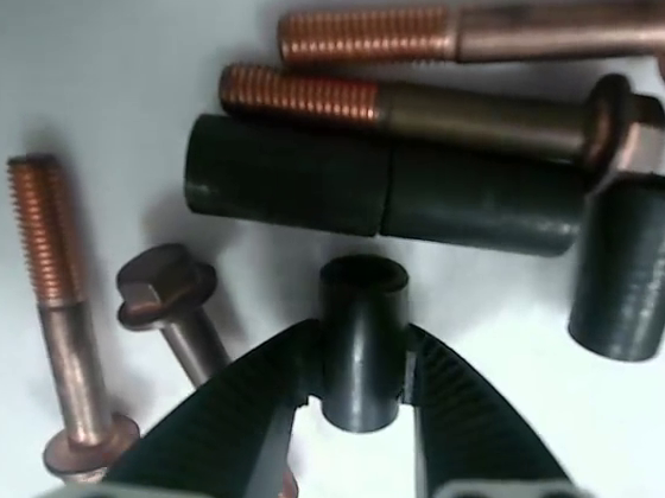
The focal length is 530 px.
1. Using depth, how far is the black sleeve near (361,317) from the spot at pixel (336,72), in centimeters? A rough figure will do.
Approximately 5 cm.
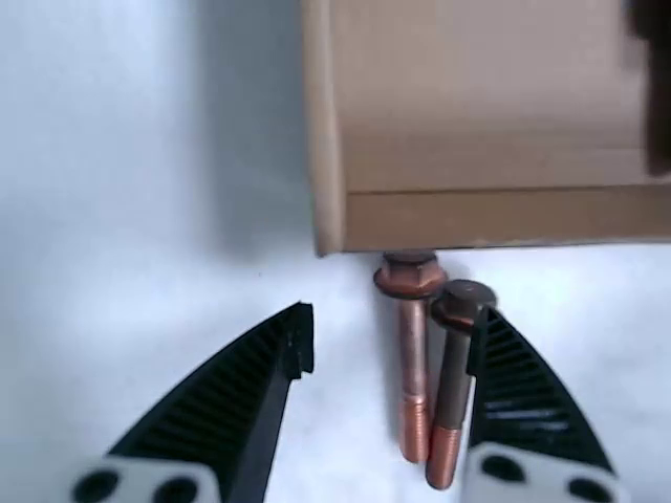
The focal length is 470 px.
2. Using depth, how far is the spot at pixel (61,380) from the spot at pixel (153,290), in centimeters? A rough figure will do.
Approximately 5 cm.
